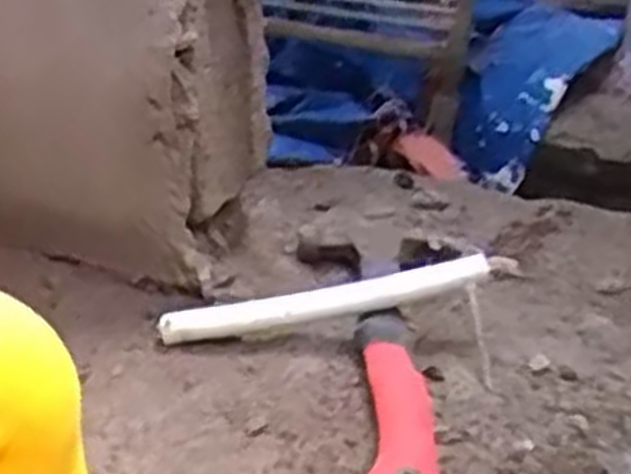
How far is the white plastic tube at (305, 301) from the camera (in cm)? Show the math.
Opposite edges: (157, 333), (490, 270)
True size: about 23.6 cm
Apparent size = sqrt((490 - 157)^2 + (333 - 270)^2) = 339 px
Focal length: about 1070 px
Depth = focal length * true size / apparent size = 1070 * 23.6 / 339 = 74.5 cm
